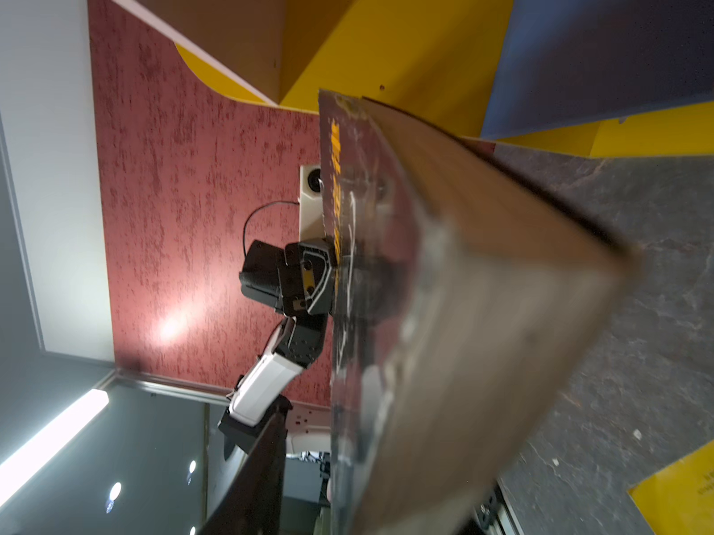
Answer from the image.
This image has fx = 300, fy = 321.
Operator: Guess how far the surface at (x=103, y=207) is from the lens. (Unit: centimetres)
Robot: 73.8
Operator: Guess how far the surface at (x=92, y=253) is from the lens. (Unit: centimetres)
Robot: 78.4
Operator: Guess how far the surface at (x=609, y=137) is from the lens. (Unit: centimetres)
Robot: 35.6
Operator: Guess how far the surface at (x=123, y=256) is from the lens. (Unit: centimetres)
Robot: 77.8
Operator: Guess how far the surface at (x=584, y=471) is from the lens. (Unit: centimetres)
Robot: 34.1
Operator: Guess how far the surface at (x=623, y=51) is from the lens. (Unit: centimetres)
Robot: 18.5
